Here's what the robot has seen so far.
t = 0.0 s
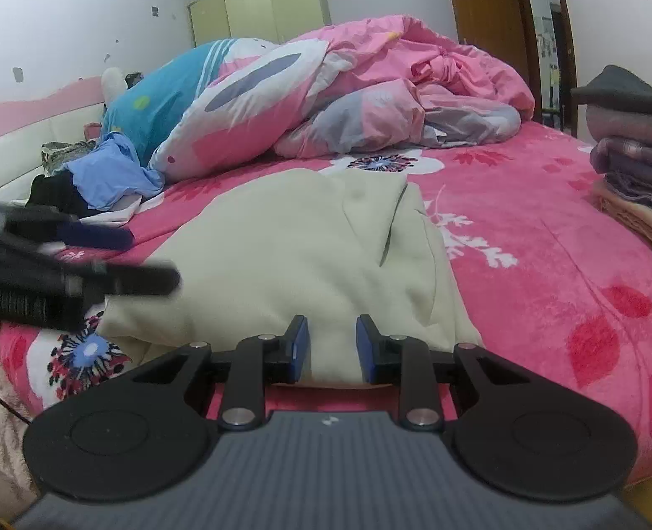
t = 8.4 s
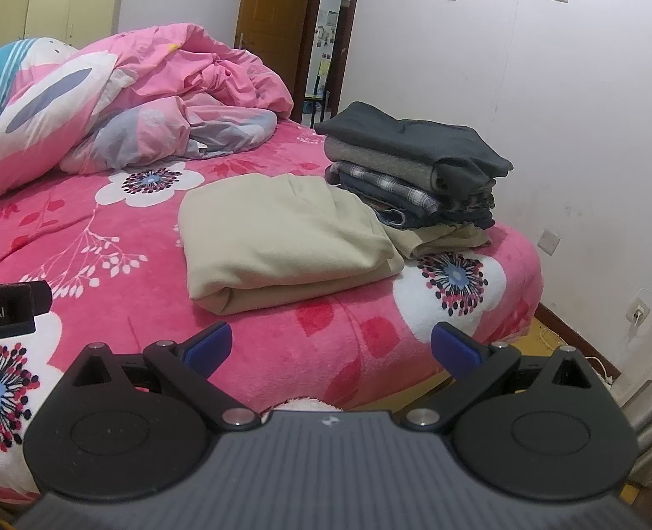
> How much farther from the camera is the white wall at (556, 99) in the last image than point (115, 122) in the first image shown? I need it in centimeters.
18.7
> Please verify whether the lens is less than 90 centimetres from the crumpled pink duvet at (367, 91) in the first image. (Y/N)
Y
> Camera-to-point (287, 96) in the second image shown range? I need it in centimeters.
104.2
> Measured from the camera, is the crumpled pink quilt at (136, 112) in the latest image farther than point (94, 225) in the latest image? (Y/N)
Y
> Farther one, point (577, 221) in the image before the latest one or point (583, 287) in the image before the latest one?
point (577, 221) in the image before the latest one
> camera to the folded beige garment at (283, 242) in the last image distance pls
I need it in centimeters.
32.5
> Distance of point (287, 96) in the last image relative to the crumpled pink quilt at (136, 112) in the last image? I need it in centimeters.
62.7
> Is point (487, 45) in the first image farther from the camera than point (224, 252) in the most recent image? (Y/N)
Y
